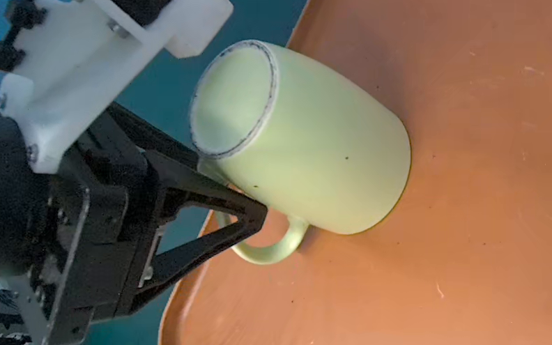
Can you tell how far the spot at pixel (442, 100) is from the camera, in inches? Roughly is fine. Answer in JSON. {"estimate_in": 11}
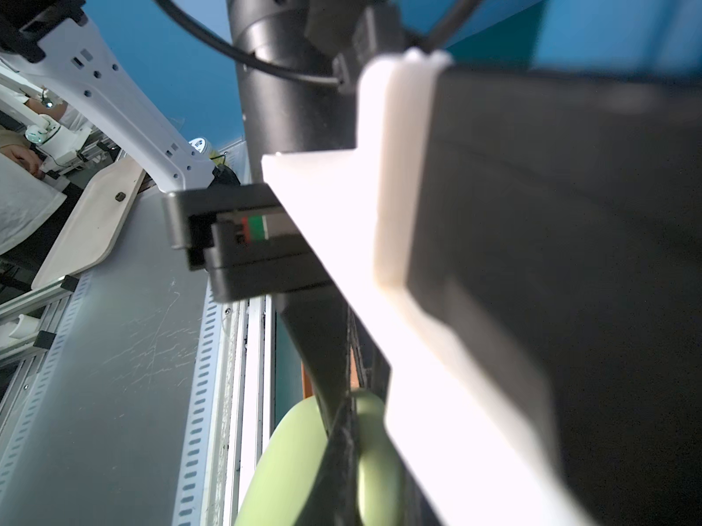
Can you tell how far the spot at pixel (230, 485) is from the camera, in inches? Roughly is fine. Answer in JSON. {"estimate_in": 14}
